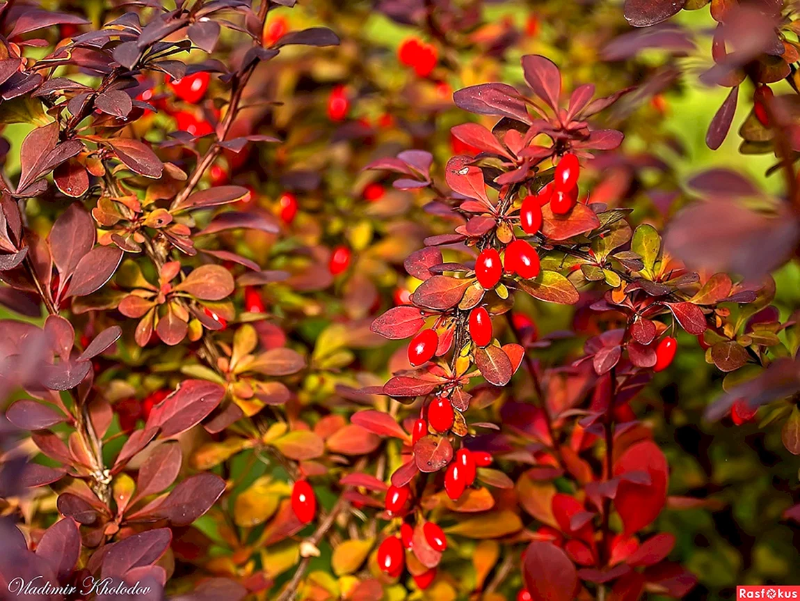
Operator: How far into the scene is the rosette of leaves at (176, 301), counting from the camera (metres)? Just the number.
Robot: 0.308
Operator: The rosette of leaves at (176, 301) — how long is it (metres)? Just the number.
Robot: 0.029
